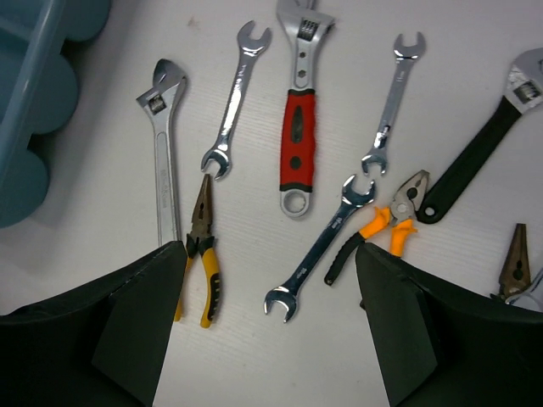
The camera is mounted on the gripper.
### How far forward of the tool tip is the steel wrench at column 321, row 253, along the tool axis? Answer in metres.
0.098 metres from the fingertips.

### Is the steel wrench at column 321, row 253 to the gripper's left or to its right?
Right, judging by the image.

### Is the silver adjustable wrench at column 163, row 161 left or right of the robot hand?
I'd say left.

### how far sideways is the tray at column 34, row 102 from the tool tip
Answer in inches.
Looks like 9.9 inches left.

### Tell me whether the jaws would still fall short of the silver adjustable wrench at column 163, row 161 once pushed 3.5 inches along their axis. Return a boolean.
True

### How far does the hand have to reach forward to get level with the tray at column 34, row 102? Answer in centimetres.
The tray at column 34, row 102 is 22.8 centimetres ahead.

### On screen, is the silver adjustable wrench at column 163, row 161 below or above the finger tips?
In the image, the silver adjustable wrench at column 163, row 161 is above the finger tips.

